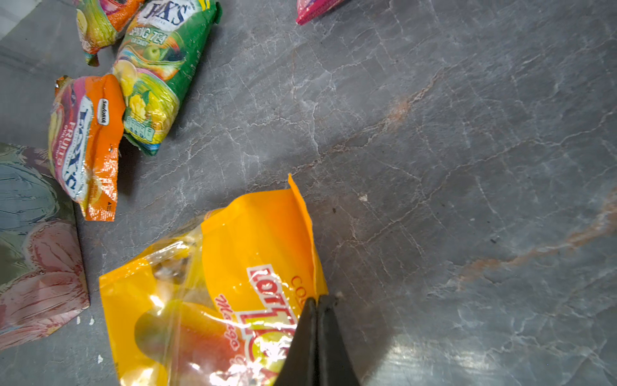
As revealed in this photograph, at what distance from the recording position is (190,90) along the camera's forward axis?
22.6 centimetres

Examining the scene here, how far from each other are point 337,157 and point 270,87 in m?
0.086

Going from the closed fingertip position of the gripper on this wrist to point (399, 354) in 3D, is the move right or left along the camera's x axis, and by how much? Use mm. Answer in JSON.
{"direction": "right", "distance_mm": 53}

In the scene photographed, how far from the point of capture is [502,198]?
12.4 centimetres

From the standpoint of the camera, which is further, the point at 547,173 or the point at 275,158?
the point at 275,158

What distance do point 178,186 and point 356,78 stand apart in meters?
0.195

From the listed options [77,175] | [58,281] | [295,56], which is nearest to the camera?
[295,56]

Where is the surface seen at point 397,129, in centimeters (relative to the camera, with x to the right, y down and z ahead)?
(5.7, -3.7, 14.8)

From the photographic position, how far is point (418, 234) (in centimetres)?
13.8

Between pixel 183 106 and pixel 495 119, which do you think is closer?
pixel 495 119

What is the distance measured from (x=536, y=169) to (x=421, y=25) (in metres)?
0.109

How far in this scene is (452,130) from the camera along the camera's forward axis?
136 mm

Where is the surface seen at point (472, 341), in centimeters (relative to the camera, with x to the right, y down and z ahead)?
(9.0, 8.2, 12.3)

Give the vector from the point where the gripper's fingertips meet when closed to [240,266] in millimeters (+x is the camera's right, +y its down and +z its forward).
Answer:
(-38, -13, 15)

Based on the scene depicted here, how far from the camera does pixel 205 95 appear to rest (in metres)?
0.218

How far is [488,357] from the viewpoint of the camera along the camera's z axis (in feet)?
0.395

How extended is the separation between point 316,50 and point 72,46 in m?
0.428

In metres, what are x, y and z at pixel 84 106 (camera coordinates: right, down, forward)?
(-0.226, -0.073, 0.213)

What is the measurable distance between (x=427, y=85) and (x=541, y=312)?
13.5 centimetres

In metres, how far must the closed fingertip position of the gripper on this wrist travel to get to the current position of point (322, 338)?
0.023

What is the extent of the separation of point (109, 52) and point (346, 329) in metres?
0.422

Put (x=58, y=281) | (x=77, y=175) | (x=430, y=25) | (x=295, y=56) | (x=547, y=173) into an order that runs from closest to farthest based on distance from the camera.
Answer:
(x=547, y=173) → (x=430, y=25) → (x=295, y=56) → (x=77, y=175) → (x=58, y=281)

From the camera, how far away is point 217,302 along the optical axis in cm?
11.6

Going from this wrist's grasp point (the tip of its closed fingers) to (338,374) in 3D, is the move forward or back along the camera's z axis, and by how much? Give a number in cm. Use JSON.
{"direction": "back", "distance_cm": 3.5}

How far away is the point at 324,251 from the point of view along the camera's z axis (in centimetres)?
16.0

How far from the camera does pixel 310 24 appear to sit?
0.589 ft

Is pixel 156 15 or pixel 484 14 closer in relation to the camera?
pixel 484 14
